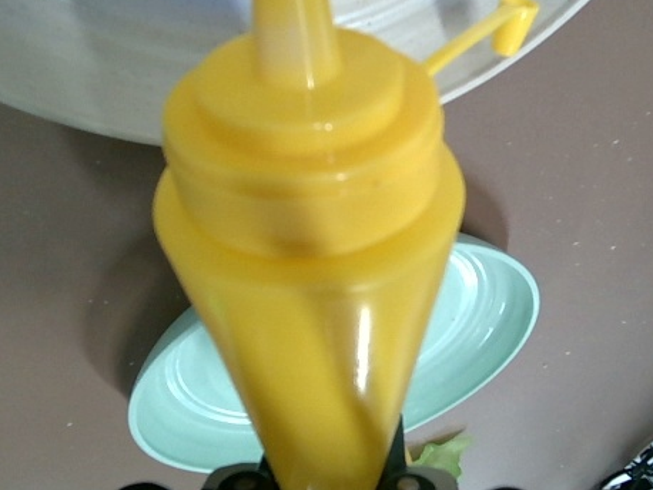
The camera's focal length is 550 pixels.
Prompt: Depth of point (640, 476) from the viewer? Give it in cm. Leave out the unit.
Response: 91.8

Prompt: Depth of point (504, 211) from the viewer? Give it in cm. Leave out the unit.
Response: 24.6

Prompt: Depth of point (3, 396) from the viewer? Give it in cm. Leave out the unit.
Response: 24.8

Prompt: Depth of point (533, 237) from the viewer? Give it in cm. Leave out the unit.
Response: 26.9

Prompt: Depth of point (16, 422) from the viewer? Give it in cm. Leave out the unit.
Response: 26.6

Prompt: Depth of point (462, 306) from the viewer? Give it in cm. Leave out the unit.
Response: 28.7

